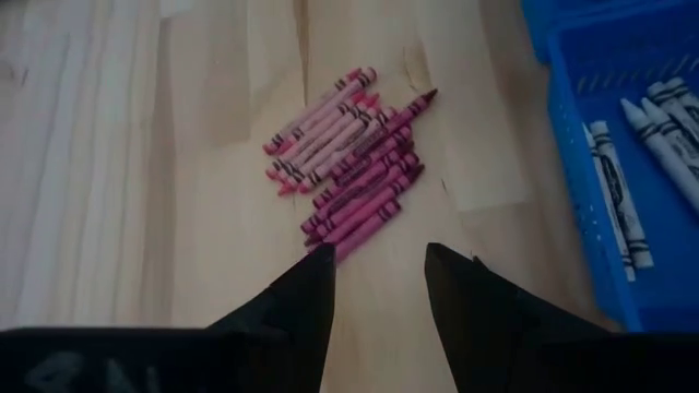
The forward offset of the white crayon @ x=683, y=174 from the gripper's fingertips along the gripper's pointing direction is 8.0 centimetres.
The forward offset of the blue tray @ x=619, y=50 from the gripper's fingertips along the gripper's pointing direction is 10.3 centimetres.
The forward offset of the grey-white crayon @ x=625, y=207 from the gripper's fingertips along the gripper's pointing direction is 7.6 centimetres.
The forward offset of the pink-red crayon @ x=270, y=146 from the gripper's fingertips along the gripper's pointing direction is 15.7 centimetres.
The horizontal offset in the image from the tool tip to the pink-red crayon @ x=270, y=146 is 7.0 centimetres to the left.
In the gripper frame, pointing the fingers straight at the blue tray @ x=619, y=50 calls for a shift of 13.0 centimetres to the right and 6.6 centimetres up.
